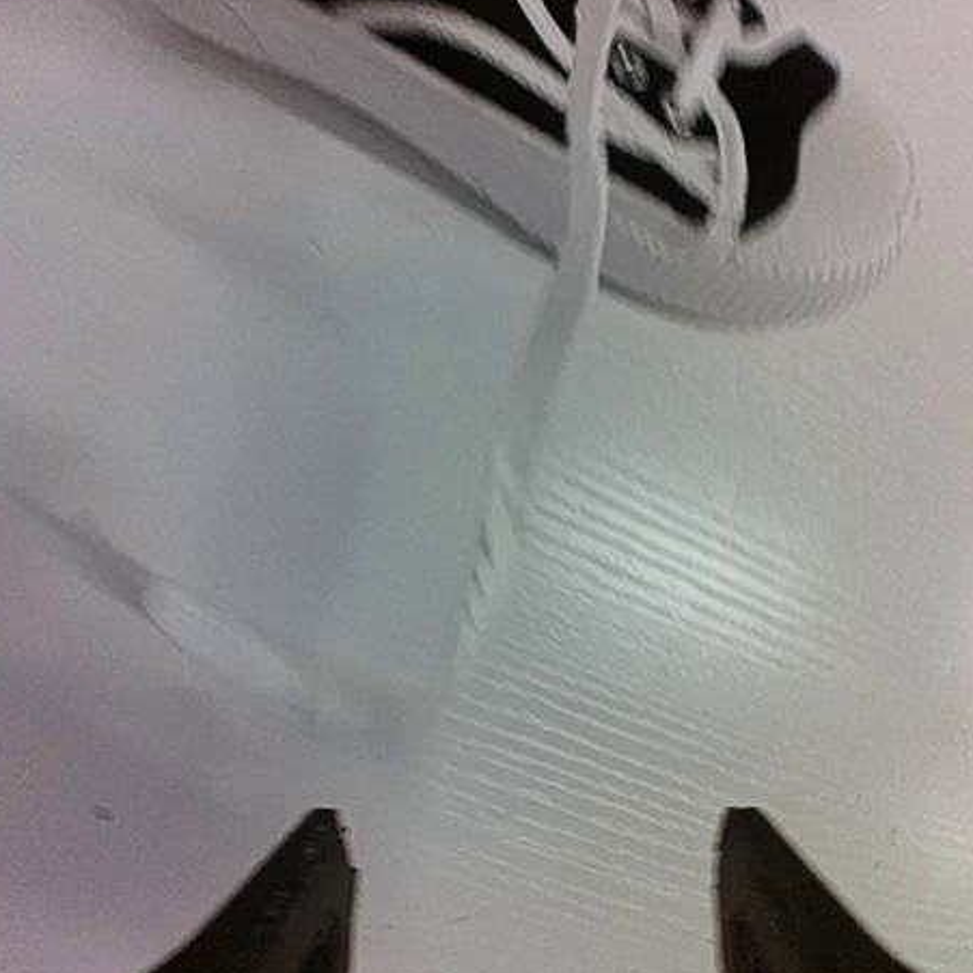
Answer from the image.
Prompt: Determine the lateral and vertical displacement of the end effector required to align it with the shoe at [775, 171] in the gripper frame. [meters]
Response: Right: 0.059 m; up: 0.084 m.

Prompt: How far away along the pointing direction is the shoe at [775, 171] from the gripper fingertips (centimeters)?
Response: 12.3 cm.

